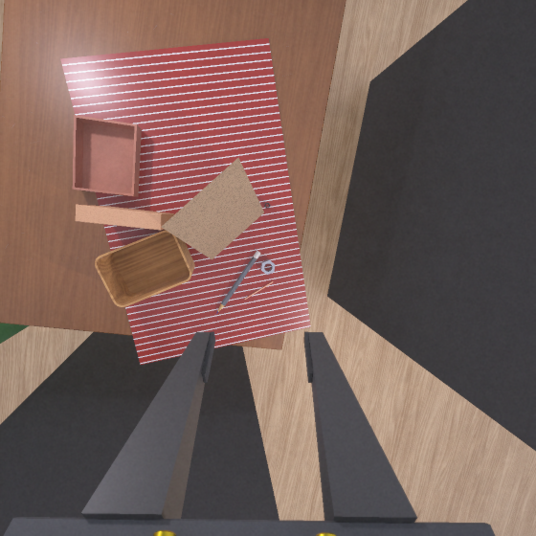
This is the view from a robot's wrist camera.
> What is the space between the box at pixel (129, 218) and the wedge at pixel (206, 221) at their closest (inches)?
0.2 inches.
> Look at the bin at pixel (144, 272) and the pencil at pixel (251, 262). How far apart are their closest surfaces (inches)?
3.2 inches.
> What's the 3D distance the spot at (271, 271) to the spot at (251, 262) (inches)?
1.7 inches.
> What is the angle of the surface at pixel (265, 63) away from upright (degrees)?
90 deg.
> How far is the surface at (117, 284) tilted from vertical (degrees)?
0 deg.
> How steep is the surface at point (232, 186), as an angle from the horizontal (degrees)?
63 deg.
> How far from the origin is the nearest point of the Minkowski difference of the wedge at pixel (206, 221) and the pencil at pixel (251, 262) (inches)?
1.8 inches.
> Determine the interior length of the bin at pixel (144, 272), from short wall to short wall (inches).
5.0 inches.
